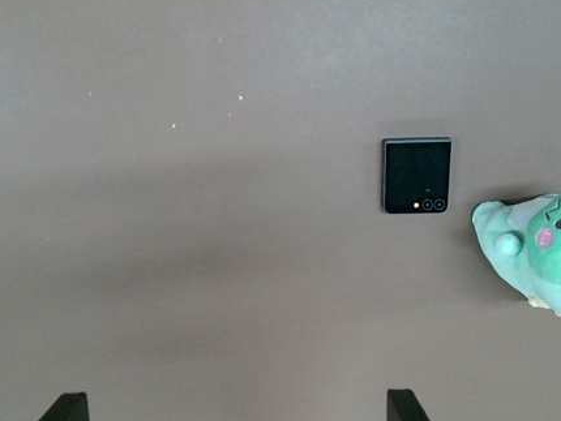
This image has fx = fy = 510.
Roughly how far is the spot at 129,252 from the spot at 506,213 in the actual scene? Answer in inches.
16.6 inches
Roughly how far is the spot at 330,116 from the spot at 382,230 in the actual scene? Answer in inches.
5.6 inches
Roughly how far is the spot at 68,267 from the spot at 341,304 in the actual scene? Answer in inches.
13.1 inches
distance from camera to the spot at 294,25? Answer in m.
0.537 metres
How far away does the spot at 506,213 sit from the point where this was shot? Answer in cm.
52.4 centimetres
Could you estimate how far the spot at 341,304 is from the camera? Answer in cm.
60.7 centimetres
